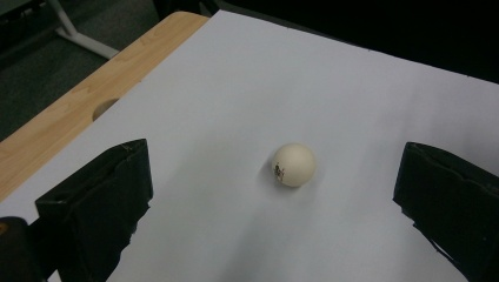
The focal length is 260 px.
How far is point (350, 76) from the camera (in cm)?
33.3
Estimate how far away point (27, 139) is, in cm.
31.1
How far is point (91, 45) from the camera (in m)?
1.371
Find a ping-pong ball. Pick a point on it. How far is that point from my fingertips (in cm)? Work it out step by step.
Where the fingertips would meet: pixel (271, 158), depth ≈ 11.4 cm
Ping-pong ball: pixel (293, 161), depth ≈ 22.1 cm
Ahead = object depth - fingertip depth = 22.1 - 11.4 = 10.7 cm
Right of the fingertips ≈ 2.8 cm
Down from the fingertips ≈ 1.0 cm
Total distance = √(ahead² + right² + down²) = √(10.7² + 2.8² + 1.0²) = 11.1 cm
